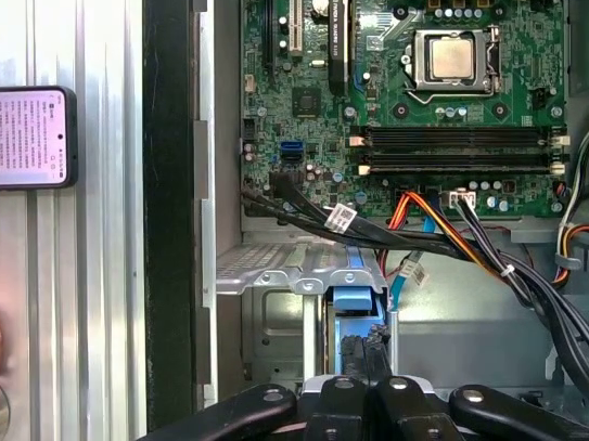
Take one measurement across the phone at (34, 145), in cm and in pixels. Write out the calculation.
Real span ≈ 7.9 cm
Opposite edges: (34, 87), (34, 189)
Apparent span = 189 − 87 = 102 px
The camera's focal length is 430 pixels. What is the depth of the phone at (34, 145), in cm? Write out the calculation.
Distance from the camera = focal length × real span ÷ apparent span = 430 × 7.9 ÷ 102 = 33.3 cm
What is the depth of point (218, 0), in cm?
26.9
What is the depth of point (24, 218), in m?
0.344
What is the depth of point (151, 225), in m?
0.168
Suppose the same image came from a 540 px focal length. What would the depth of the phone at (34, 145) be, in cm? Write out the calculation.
Distance from the camera = focal length × real span ÷ apparent span = 540 × 7.9 ÷ 102 = 41.8 cm
